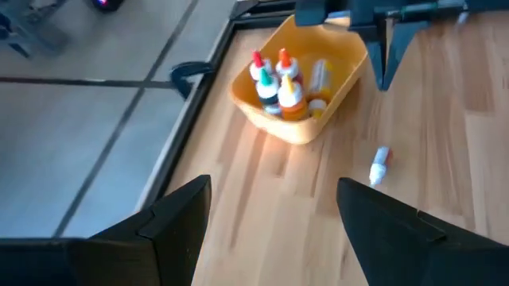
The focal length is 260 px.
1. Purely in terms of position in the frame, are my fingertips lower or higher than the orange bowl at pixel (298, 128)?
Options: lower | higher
lower
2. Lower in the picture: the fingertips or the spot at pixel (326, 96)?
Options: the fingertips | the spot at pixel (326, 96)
the fingertips
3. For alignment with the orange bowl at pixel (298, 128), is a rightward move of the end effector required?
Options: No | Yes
Yes
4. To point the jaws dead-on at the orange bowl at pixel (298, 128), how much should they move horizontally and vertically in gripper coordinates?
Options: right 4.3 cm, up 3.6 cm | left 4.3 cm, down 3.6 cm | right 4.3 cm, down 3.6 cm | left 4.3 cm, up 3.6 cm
right 4.3 cm, down 3.6 cm
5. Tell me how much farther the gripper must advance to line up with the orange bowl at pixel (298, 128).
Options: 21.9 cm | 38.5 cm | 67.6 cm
21.9 cm
